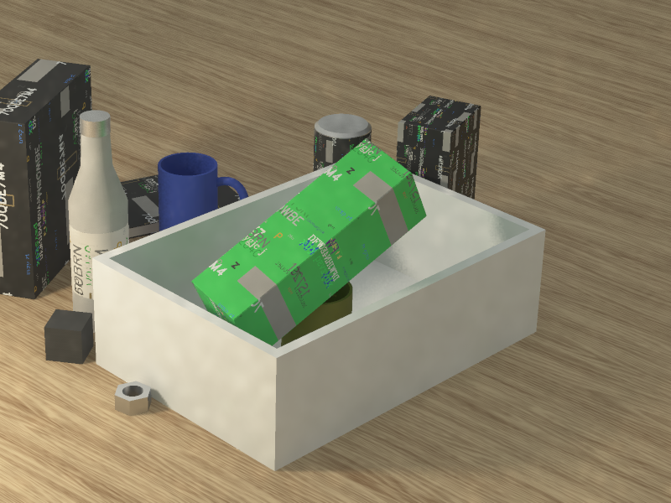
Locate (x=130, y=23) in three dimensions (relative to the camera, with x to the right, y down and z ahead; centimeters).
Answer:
(-31.2, -34.7, 264.7)

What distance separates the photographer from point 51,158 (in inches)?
72.96

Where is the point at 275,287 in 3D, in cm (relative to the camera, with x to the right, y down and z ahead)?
(-5.5, 3.3, 161.1)

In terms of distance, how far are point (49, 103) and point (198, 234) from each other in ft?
0.71

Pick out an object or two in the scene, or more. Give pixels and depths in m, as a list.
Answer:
- block (69, 336): 1.736 m

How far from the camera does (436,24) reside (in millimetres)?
2679

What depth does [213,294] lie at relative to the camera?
5.323 ft

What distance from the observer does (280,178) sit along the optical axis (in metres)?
2.16

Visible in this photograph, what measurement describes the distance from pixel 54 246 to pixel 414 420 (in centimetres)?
47.3

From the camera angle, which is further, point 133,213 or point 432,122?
point 133,213

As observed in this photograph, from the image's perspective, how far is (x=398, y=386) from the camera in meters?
1.69

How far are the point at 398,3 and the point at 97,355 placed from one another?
118.3cm

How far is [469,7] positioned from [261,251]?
121.3 cm

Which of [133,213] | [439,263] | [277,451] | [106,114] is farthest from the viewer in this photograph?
[133,213]

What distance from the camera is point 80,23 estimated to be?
2.64m

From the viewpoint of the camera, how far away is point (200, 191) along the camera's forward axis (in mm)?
1926

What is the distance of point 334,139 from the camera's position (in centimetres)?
198.3
